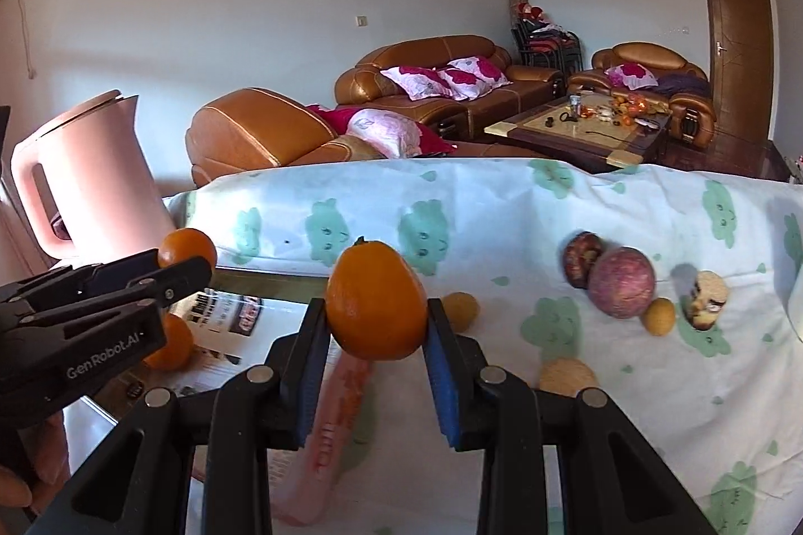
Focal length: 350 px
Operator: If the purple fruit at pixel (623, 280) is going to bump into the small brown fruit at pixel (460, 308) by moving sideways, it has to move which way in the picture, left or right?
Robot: Left.
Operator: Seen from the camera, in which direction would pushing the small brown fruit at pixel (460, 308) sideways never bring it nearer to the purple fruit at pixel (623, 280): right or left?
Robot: Left.
